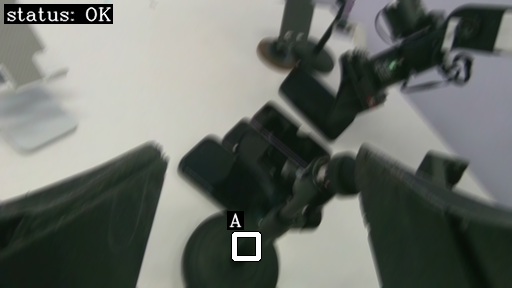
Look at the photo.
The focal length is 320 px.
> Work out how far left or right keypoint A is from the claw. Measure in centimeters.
left by 1.7 centimeters
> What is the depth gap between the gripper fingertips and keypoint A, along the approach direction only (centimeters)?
1.7 centimeters
